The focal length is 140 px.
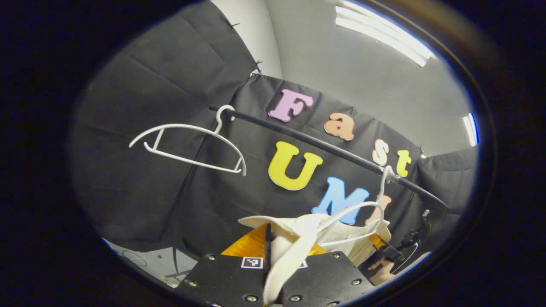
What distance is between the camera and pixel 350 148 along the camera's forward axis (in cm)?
90.6

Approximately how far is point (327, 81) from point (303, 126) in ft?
6.232

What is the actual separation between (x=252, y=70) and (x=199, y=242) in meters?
1.909

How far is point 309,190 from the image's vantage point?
0.863m

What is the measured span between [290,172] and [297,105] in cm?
63.8

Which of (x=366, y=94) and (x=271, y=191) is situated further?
(x=366, y=94)

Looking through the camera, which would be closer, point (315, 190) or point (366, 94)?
point (315, 190)

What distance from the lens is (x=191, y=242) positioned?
828mm

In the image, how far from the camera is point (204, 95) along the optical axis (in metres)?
0.792

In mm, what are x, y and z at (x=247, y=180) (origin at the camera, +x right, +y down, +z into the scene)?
(-177, 200, 931)

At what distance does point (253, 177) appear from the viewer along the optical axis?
3.063 feet

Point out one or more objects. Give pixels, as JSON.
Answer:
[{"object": "cream cloth garment", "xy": [298, 238]}]

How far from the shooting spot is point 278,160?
37.30 inches

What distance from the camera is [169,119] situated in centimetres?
62.7

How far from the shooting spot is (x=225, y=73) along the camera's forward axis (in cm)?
85.1

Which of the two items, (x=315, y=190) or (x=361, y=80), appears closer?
(x=315, y=190)

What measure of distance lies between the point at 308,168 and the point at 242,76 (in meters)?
1.076

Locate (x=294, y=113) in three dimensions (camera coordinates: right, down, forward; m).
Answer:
(0.180, -0.388, 1.056)
